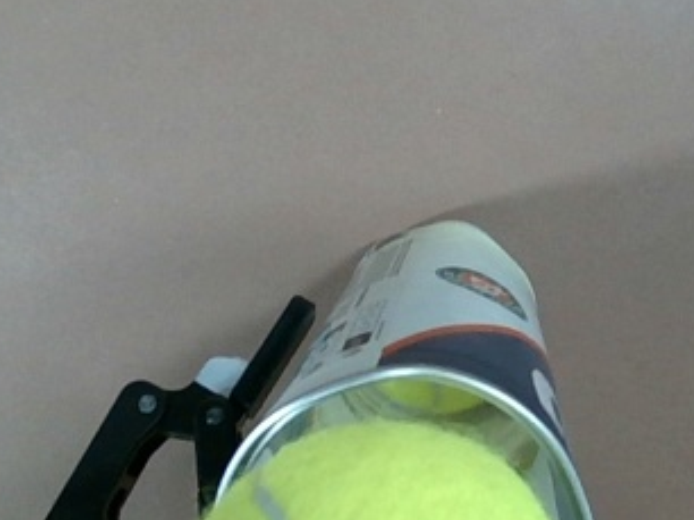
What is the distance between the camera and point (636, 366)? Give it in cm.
36.3

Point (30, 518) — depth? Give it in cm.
41.5

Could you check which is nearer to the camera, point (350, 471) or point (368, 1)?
point (350, 471)

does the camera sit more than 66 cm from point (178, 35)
No.

